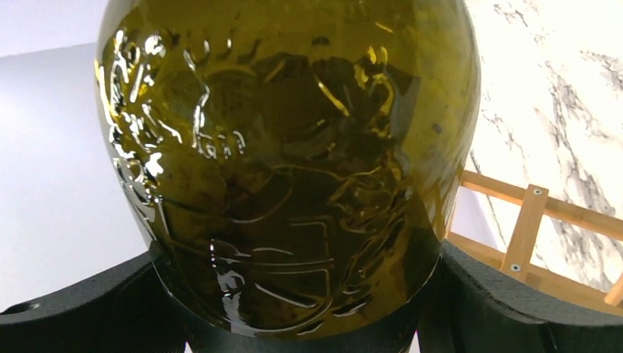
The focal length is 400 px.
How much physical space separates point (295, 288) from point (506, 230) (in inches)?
24.65

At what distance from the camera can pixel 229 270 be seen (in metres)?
0.069

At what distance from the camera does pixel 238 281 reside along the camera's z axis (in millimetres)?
70

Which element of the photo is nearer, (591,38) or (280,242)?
(280,242)

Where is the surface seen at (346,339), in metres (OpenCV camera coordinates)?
(0.007, 0.034, 0.080)

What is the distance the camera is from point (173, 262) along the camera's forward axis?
76mm

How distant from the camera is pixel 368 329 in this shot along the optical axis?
82mm

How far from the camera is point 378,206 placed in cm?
6.6

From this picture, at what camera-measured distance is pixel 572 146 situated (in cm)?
44.0

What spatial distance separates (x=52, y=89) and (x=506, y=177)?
0.802 meters

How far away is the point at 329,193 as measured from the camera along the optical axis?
61 millimetres

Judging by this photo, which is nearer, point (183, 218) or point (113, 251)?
point (183, 218)

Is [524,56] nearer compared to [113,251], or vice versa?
[524,56]

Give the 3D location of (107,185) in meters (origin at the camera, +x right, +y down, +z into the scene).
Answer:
(-0.344, 0.016, 0.675)

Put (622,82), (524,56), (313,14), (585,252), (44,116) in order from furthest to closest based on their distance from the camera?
(44,116) → (524,56) → (585,252) → (622,82) → (313,14)

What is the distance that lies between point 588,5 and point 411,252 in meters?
0.439

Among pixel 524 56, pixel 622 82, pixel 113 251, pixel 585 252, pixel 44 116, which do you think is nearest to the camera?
pixel 622 82

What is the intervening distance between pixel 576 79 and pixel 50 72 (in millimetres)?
849

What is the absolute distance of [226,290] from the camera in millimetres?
73

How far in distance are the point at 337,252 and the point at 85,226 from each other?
2.274 ft

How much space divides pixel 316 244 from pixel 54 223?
720mm

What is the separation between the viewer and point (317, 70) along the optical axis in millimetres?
56

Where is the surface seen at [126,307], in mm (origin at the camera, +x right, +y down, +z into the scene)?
(-40, 29, 87)
